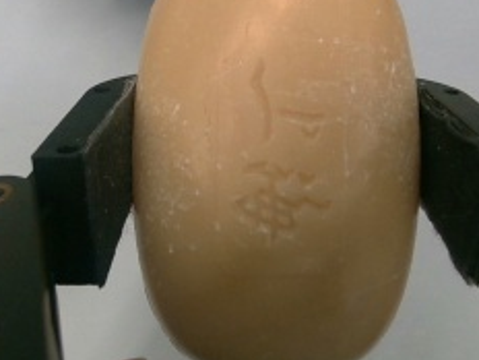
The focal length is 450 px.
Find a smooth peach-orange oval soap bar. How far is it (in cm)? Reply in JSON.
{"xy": [277, 135], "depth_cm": 7.6}
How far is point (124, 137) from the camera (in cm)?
8.8
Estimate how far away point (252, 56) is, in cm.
7.7
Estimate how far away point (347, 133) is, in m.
0.08
